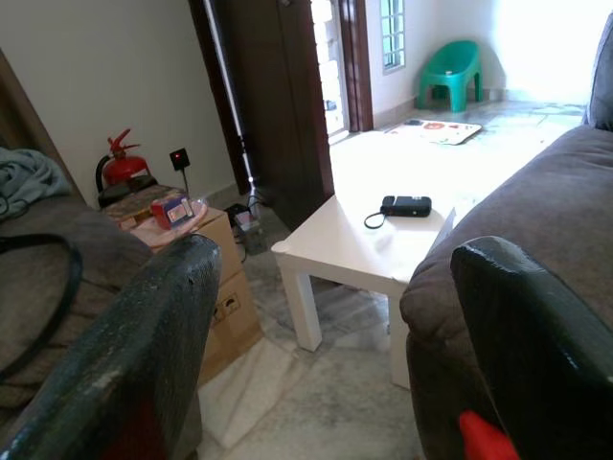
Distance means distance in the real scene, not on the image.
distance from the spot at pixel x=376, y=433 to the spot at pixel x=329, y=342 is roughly 291 mm
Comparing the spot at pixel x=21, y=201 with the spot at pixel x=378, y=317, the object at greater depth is the spot at pixel x=378, y=317.
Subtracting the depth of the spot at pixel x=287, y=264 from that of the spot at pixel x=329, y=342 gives 176 mm.
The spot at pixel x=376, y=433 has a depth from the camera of 875 mm.
